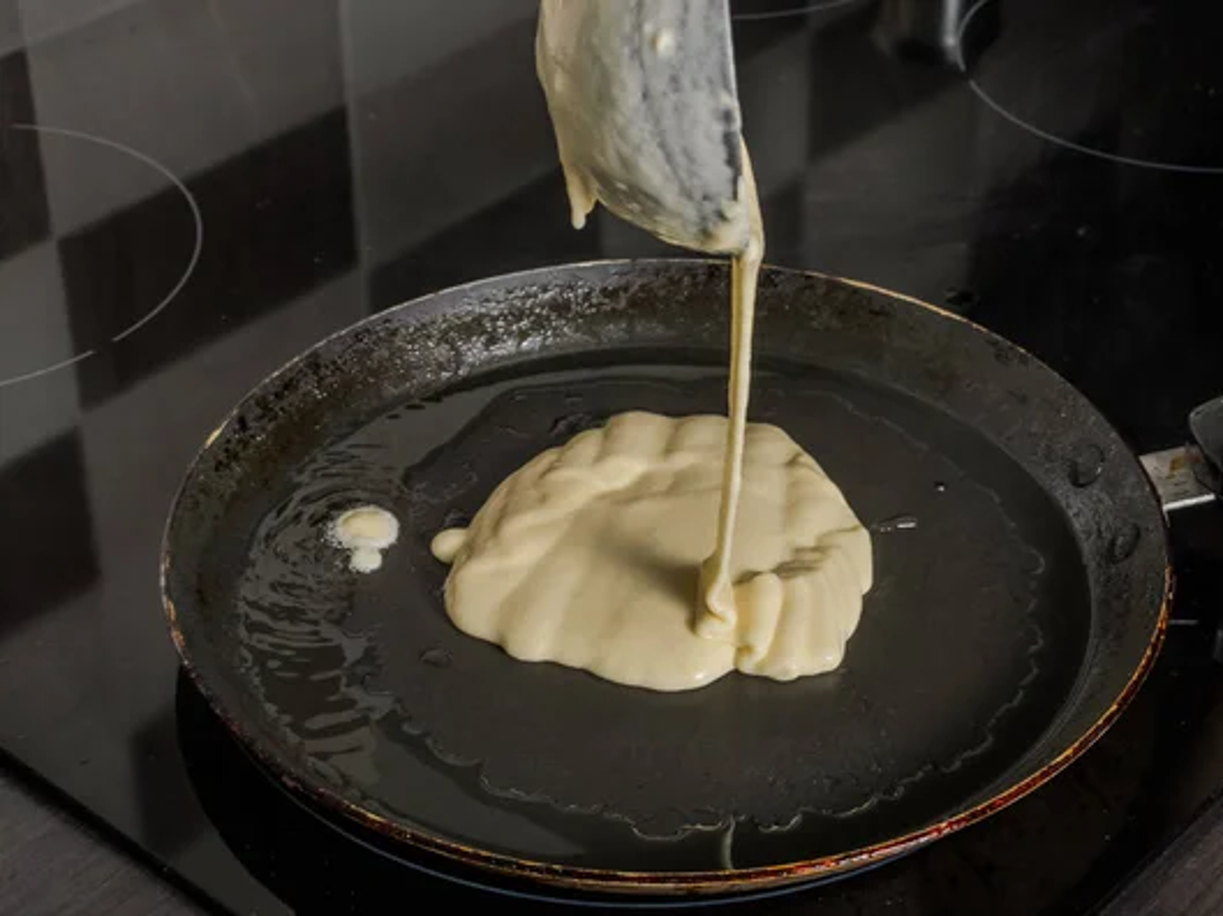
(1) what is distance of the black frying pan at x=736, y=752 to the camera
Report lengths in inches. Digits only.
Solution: 27.8
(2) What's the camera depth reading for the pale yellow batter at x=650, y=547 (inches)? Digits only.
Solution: 29.6
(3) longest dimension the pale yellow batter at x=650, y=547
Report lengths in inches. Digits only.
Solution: 4.2
